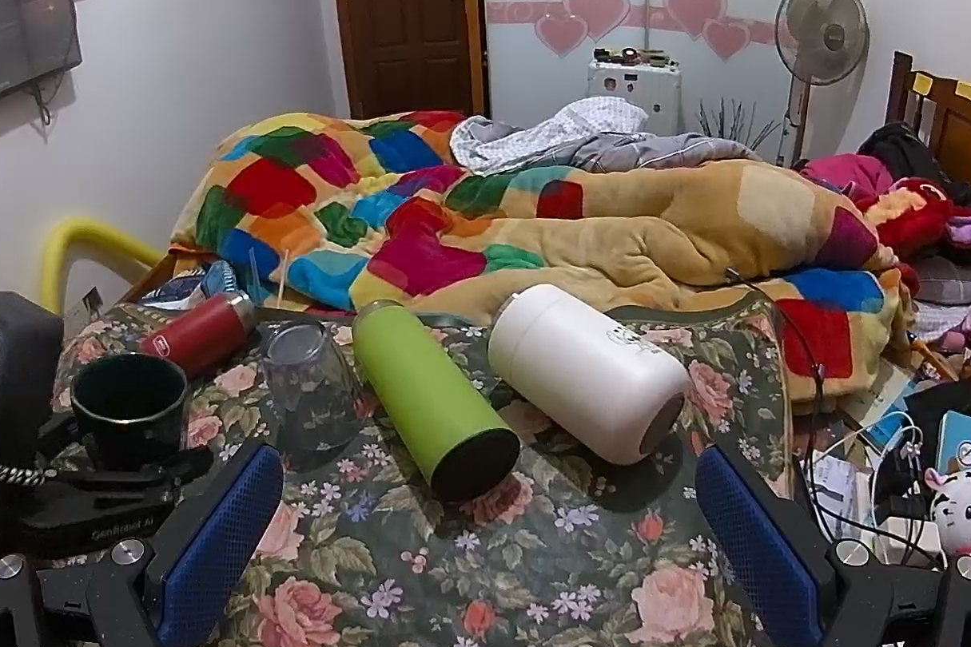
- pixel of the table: 499,619
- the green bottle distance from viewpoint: 314 millimetres
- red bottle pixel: 200,331
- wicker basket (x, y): can't see any wicker basket
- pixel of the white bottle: 588,372
